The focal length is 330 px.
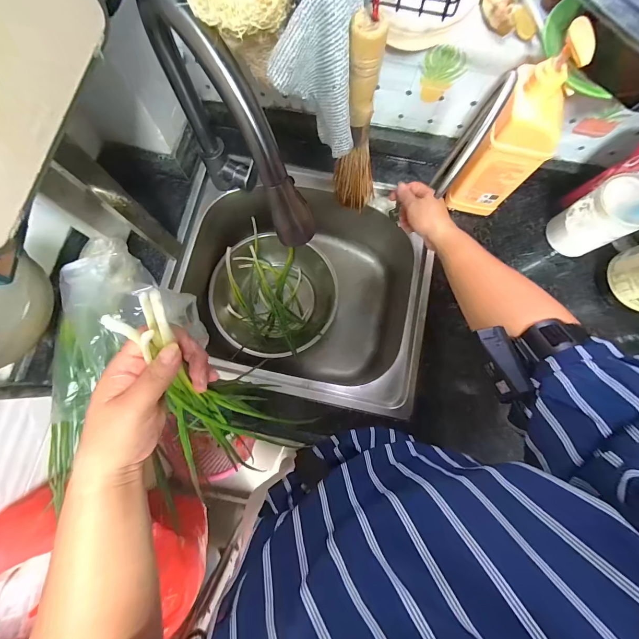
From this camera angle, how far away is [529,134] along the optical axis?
41.1cm

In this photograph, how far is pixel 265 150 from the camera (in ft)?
0.968

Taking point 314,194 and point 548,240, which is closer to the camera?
point 548,240

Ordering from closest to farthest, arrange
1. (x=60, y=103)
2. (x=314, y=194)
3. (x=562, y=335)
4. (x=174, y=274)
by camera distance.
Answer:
(x=60, y=103), (x=562, y=335), (x=174, y=274), (x=314, y=194)

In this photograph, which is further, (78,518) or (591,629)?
(78,518)

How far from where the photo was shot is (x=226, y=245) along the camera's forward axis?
0.682 meters

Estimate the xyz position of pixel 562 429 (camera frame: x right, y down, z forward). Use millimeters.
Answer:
(174, 78, 244)

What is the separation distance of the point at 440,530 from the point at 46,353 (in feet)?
1.969

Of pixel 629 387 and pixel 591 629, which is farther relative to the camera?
pixel 629 387

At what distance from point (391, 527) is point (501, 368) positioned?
7.10 inches

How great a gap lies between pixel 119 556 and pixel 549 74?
636 millimetres

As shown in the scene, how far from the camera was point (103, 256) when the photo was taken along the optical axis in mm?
486

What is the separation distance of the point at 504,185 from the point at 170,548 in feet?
2.417

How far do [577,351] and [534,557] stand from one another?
0.606ft

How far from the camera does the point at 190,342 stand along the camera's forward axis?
0.860 ft

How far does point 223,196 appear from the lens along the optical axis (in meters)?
0.619

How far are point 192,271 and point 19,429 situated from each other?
14.79 inches

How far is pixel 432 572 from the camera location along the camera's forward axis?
0.608 feet

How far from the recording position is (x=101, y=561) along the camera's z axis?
0.261 meters

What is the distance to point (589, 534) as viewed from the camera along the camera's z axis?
0.177m

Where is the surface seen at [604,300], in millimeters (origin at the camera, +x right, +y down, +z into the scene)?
(480, -35, 560)

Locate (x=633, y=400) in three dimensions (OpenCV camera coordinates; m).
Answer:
(0.206, 0.052, 0.222)

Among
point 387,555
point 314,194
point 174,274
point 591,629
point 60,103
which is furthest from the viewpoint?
point 314,194
